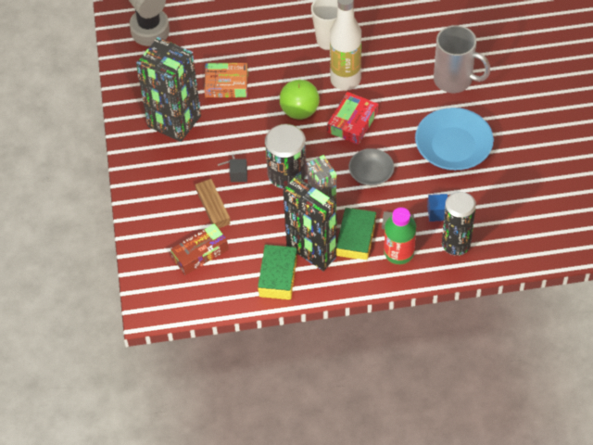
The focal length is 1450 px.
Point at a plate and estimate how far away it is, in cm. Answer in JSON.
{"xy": [454, 138], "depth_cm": 276.9}
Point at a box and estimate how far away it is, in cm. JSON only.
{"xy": [352, 118], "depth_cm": 277.2}
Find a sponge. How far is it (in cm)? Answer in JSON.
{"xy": [356, 234], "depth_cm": 262.4}
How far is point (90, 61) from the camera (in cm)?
374.5
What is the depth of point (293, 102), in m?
2.758
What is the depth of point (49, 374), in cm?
324.3
